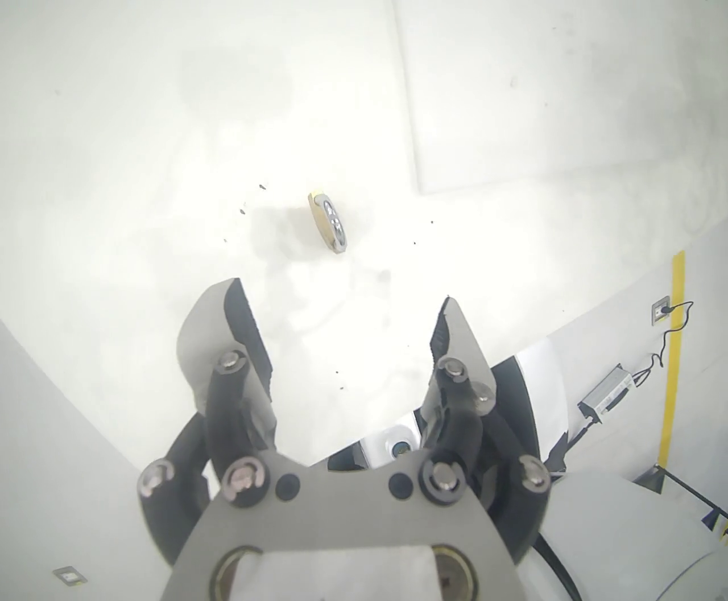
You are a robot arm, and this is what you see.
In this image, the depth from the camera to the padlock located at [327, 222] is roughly 182 mm.
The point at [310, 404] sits 261 mm from the camera.
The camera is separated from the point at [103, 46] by 154 mm.
